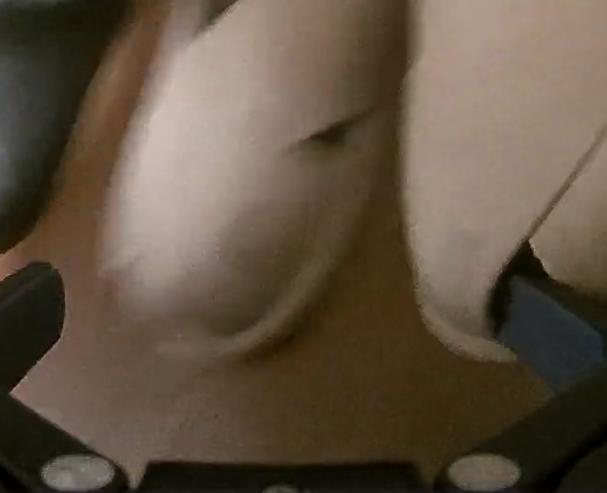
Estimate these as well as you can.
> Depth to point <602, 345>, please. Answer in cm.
about 9.5 cm
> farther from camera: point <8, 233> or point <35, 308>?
point <8, 233>
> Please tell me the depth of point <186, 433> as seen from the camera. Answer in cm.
about 22.8 cm
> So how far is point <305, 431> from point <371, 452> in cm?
about 2.3 cm
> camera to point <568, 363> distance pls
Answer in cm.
about 10.5 cm
